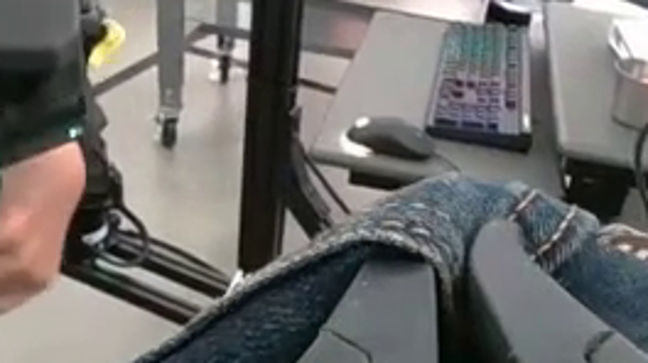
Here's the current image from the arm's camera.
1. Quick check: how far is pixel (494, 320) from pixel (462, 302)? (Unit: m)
0.011
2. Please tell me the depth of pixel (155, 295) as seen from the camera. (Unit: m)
0.891
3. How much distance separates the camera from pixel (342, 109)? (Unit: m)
1.182
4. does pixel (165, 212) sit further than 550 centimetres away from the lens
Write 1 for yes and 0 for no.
0
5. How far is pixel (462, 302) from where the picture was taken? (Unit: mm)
90
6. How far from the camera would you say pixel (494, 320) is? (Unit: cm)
7.9
